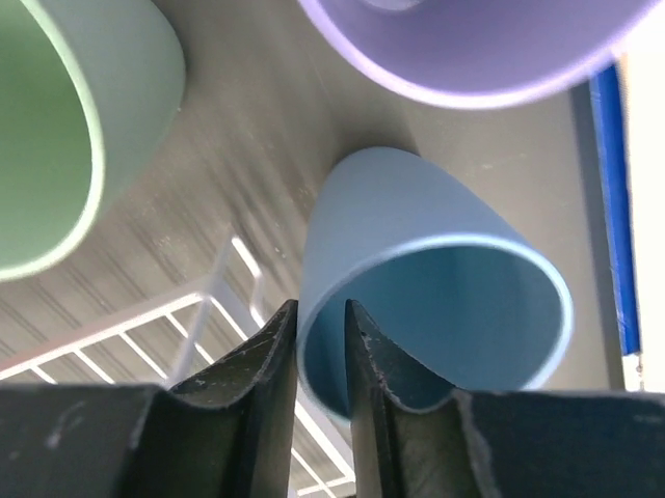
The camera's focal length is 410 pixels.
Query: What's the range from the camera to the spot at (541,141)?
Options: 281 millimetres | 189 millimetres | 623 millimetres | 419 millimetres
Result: 189 millimetres
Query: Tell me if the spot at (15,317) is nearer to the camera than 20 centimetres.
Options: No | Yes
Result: No
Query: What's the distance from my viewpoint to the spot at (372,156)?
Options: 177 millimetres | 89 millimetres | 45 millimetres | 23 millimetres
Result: 177 millimetres
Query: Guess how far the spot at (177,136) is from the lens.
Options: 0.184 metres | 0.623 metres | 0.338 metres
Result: 0.184 metres
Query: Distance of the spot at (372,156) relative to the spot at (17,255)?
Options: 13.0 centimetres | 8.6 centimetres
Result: 13.0 centimetres
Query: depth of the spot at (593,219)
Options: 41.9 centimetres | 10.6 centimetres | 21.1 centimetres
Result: 21.1 centimetres
